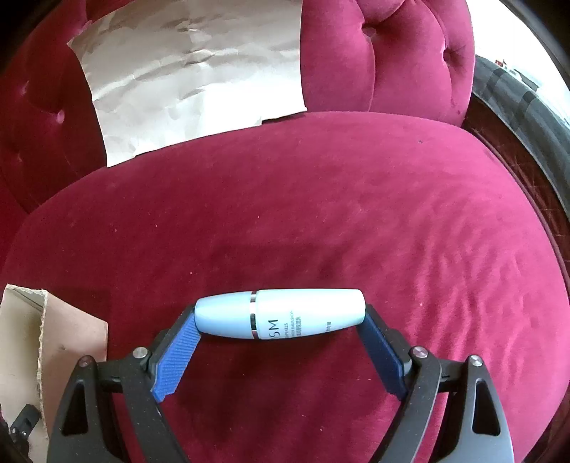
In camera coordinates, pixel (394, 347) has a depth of 2.9 inches.
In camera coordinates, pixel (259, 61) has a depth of 8.3 inches.
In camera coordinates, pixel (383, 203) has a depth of 6.8 inches.
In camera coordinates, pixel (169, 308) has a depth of 5.4 inches.
